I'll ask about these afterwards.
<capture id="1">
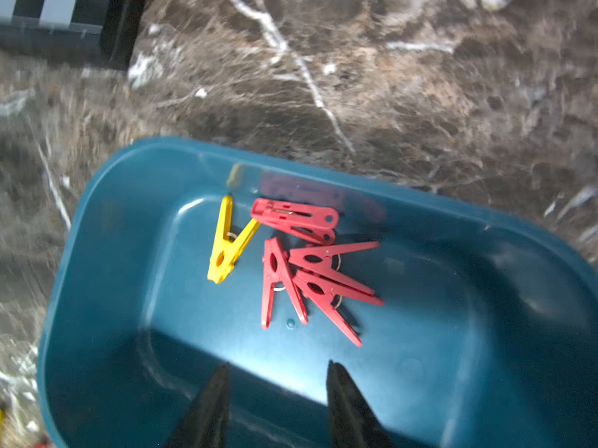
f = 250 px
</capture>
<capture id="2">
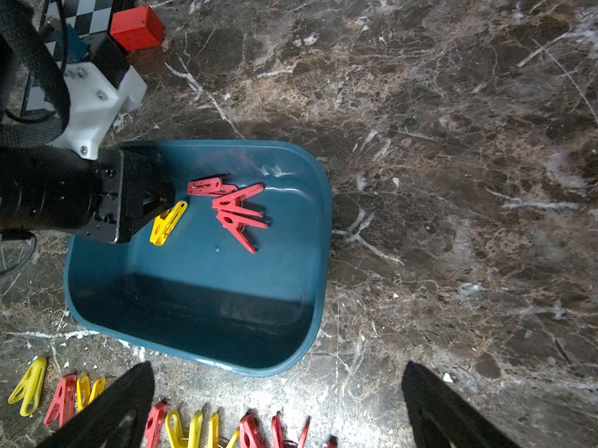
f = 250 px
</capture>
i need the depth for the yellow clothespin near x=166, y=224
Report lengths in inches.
10.3
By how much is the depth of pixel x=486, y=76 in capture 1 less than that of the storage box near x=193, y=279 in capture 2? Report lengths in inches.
3.3
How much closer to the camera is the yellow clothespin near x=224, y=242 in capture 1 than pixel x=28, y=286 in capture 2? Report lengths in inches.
5.4
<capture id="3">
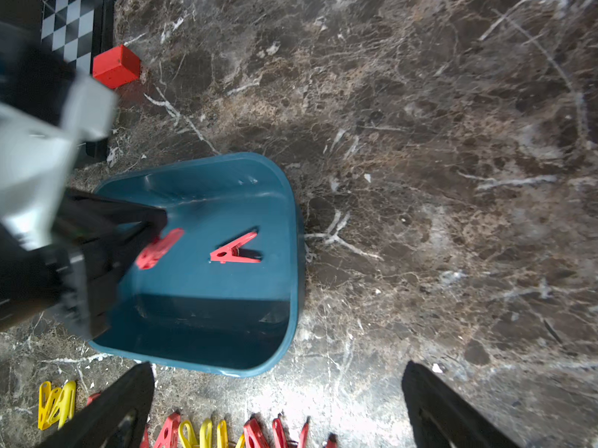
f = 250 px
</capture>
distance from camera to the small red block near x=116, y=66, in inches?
12.6
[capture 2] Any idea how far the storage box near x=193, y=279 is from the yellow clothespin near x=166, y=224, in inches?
2.5
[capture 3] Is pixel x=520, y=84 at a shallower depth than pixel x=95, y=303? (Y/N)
N
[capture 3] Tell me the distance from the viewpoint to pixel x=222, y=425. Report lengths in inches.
9.7
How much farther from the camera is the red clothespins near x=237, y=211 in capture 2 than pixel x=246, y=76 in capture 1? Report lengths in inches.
2.2
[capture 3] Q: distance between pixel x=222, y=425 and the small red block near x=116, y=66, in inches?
16.9
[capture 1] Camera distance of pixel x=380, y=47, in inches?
7.3
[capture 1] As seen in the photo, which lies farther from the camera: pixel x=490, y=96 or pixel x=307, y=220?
pixel x=490, y=96
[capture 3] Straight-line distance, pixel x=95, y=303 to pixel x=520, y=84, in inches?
13.3
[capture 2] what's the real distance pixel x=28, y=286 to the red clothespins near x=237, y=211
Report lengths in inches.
12.8
